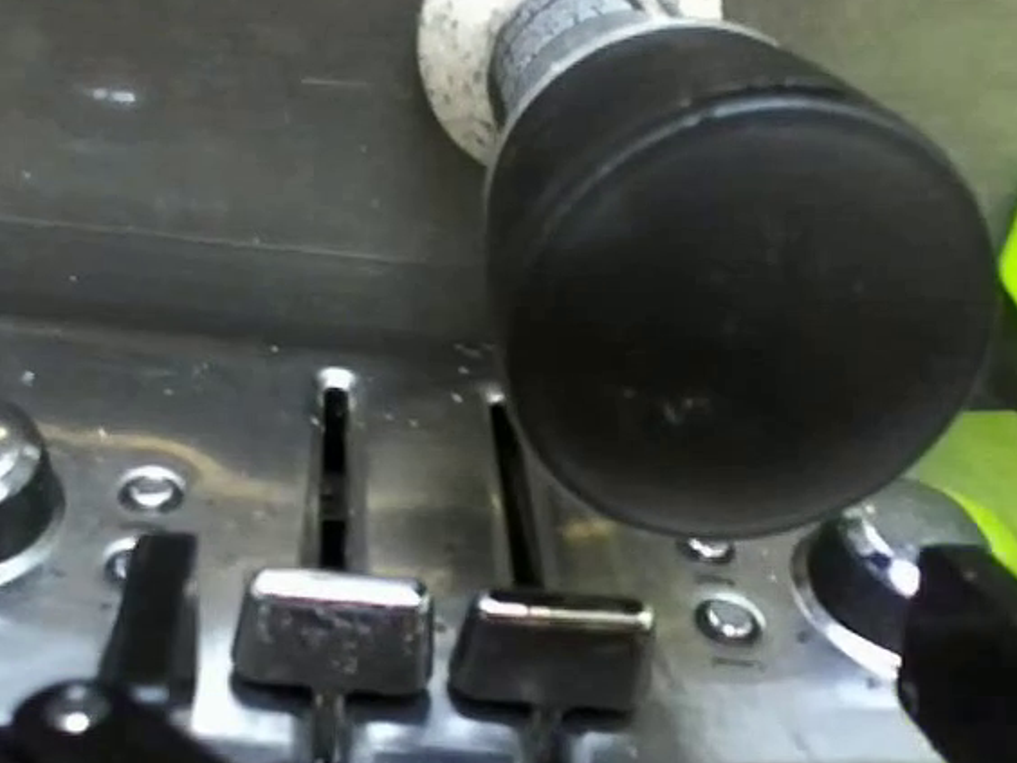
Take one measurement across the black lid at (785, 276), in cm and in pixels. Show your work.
Physical size ~ 5.5 cm
Opposite edges: (492, 291), (994, 267)
Size in the image = sqrt((994 - 492)**2 + (291 - 267)**2) = 503 px
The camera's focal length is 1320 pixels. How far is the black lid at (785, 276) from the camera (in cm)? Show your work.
Depth = focal length * physical size / size in the image = 1320 * 5.5 / 503 = 14.4 cm
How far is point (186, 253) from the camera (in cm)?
30.6
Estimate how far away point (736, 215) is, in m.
0.14
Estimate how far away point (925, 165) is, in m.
0.14
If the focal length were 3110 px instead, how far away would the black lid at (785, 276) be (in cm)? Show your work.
Depth = focal length * physical size / size in the image = 3110 * 5.5 / 503 = 34.0 cm
